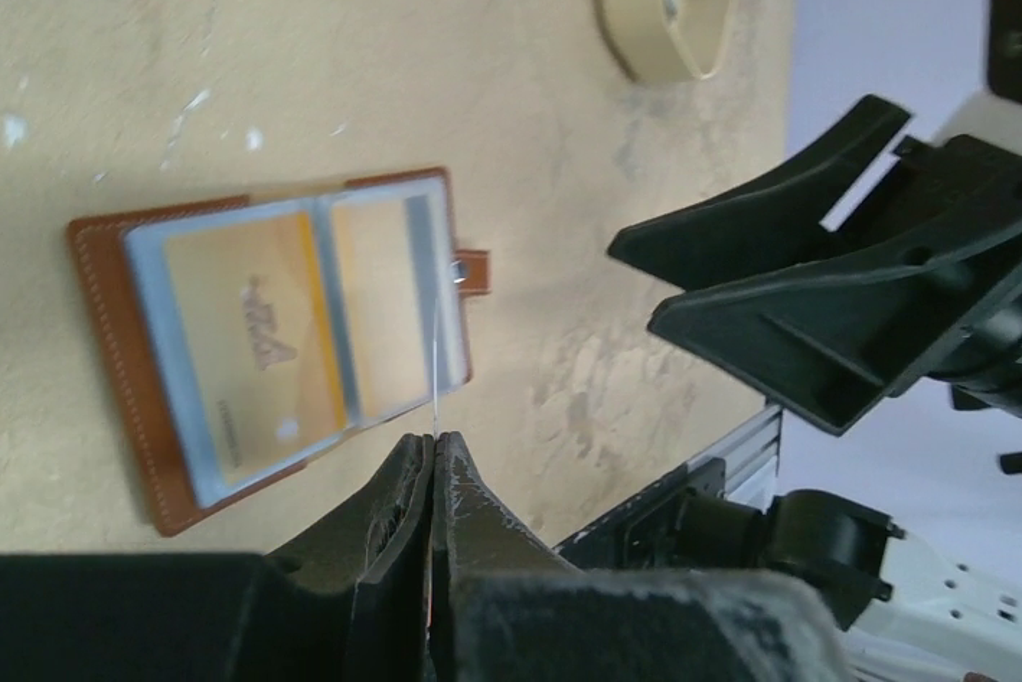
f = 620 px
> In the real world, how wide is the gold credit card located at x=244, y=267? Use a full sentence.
Side to side, the width of the gold credit card located at x=244, y=267 is about 52 mm.
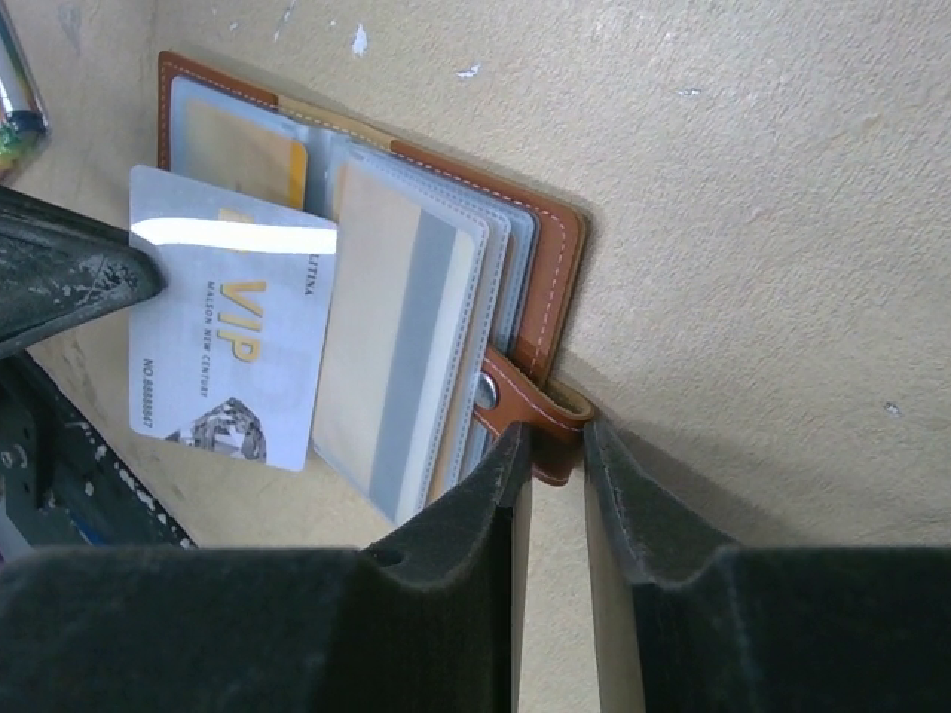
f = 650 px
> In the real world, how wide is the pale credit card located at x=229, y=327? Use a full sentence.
Side to side, the width of the pale credit card located at x=229, y=327 is about 52 mm.
